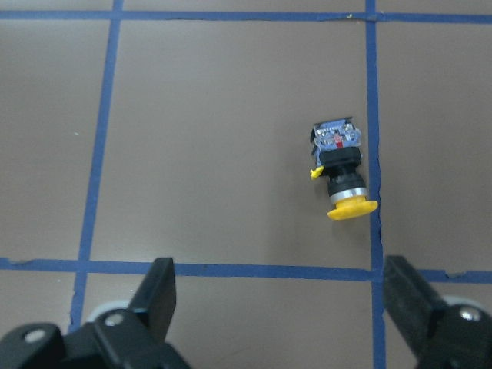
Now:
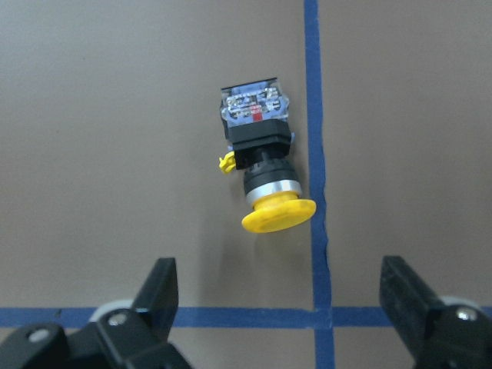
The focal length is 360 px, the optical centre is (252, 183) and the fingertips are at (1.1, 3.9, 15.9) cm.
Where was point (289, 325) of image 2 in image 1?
[355, 279]
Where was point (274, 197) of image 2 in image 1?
[351, 199]
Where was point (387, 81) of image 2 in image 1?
[426, 114]
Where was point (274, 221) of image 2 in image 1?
[351, 214]
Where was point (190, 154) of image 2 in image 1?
[286, 164]
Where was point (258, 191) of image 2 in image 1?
[340, 194]
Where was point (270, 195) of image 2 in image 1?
[348, 198]
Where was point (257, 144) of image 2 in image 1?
[339, 163]
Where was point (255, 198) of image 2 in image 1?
[337, 199]
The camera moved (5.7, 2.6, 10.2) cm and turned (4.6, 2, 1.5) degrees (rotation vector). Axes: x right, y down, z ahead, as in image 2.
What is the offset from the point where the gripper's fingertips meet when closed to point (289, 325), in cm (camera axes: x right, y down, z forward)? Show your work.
Match in image 1: (355, 279)
Lens distortion: small
With the camera's turn undone = (355, 279) rotated by (-4.6, -2, -1.5) degrees = (347, 307)
Shift in x = 347 − 289 = 58 px
Pixels from centre = 347 − 252 = 95 px
Depth = (focal length × move right − pixels from centre × move ahead) ÷ shift = (360 × 5.7 − 95 × 10.2) ÷ 58 = (2052 − 969) ÷ 58 = 1083 ÷ 58 = 18.7 cm
Right of the camera = (x − centre x) × depth ÷ focal length = (289 − 252) × 18.7 ÷ 360 = 1.9 cm
Down from the camera = (y − centre y) × depth ÷ focal length = (325 − 183) × 18.7 ÷ 360 = 7.4 cm
Offset = (right, down, depth) − fingertips = (1.9, 7.4, 18.7) − (1.1, 3.9, 15.9) = (0.8, 3.5, 2.8) cm
Is that point where the fingertips would close? no
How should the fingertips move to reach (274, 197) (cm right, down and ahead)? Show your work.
Match in image 1: (351, 199)
Lens distortion: small
With the camera's turn undone = (351, 199) rotated by (-4.6, -2, -1.5) degrees = (339, 225)
Shift in x = 339 − 274 = 65 px
Pixels from centre = 339 − 252 = 87 px
Depth = (focal length × move right − pixels from centre × move ahead) ÷ shift = (360 × 5.7 − 87 × 10.2) ÷ 65 = (2052 − 887.4) ÷ 65 = 1164.6 ÷ 65 = 17.9 cm
Right of the camera = (x − centre x) × depth ÷ focal length = (274 − 252) × 17.9 ÷ 360 = 1.1 cm
Down from the camera = (y − centre y) × depth ÷ focal length = (197 − 183) × 17.9 ÷ 360 = 0.7 cm
Offset = (right, down, depth) − fingertips = (1.1, 0.7, 17.9) − (1.1, 3.9, 15.9) = (0.0, -3.2, 2.0) cm
Is that point where the fingertips would close? no
